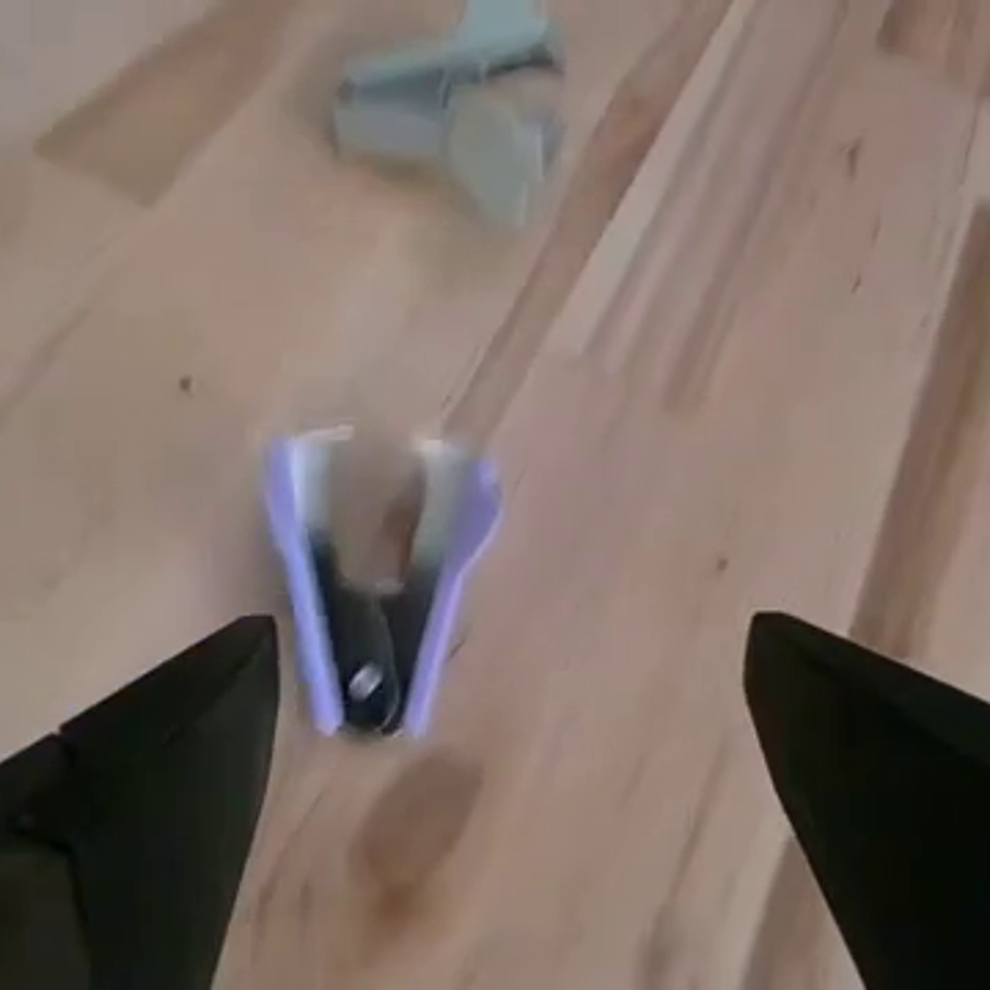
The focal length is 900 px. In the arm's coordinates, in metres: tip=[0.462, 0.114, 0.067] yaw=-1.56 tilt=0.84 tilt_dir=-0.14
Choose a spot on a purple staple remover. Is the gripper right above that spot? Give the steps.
Purple staple remover: at (364, 661)
Going straight down, the gripper lands at: (443, 750)
Gap right in the image ≈ -0.017 m
Gap up in the image ≈ 0.013 m
Image right, in the arm's axes = (cos(yaw), sin(yaw)) = (cos(-1.56), sin(-1.56)) = (0.011, -1.000)
Image up, in the arm's axes = (-sin(yaw), cos(yaw)) = (1.000, 0.011)
Move = gap right * image right + gap up * image up = -0.017 * (0.011, -1.000) + 0.013 * (1.000, 0.011) = (0.013, 0.017) m
New position = tip + move = (0.462, 0.114) + (0.013, 0.017) = (0.475, 0.131) m
Distance to move = sqrt(0.013^2 + 0.017^2) = 0.021 m
Lined up (within 0.02 m)? 0.021 >= 0.02, so no
